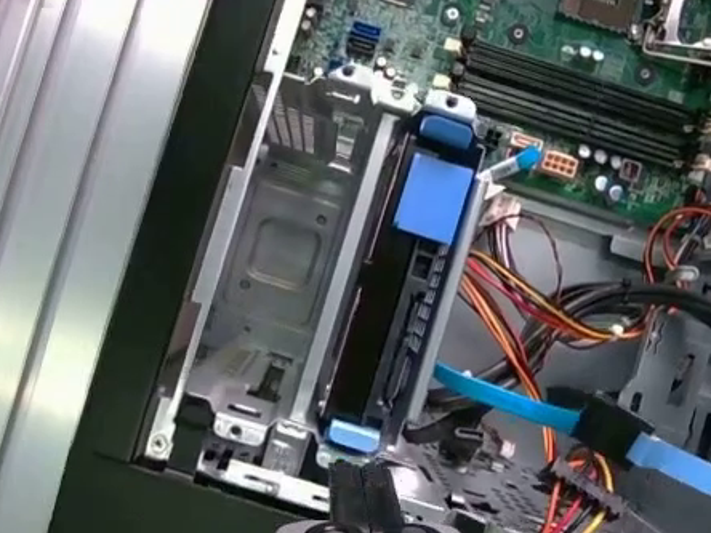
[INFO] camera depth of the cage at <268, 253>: 371mm
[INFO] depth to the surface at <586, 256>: 380mm
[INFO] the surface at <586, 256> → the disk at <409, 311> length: 199mm
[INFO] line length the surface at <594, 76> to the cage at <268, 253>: 213mm
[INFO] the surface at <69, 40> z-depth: 369mm
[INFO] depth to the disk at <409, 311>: 220mm
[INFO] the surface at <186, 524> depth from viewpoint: 196mm
